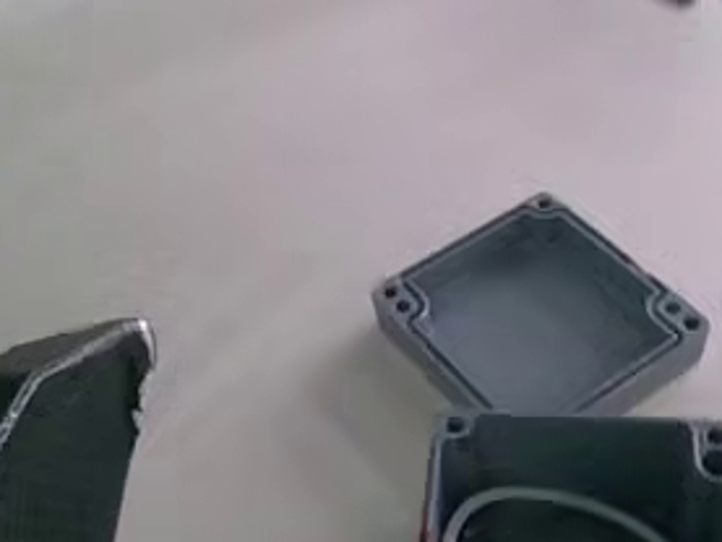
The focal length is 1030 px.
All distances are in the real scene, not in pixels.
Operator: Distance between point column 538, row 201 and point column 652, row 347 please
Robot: Estimated: 6.2cm.
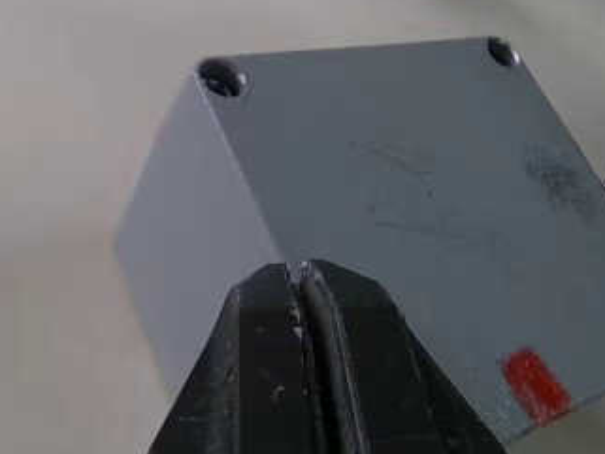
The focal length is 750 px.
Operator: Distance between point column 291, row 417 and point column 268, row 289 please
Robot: Estimated: 2.8cm.
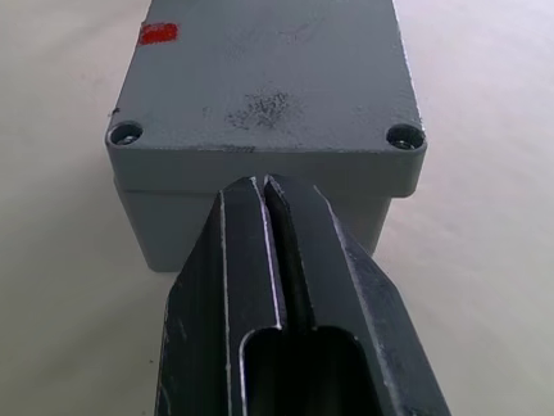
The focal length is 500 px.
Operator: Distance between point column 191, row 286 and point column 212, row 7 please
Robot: Estimated: 10.2cm.
